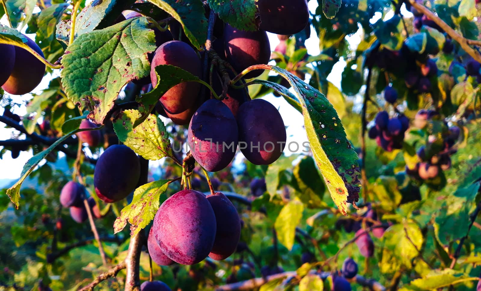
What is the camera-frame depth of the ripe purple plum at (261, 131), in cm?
32.8
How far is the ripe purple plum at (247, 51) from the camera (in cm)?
34.6
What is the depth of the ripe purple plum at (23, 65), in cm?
35.8
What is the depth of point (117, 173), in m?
0.402
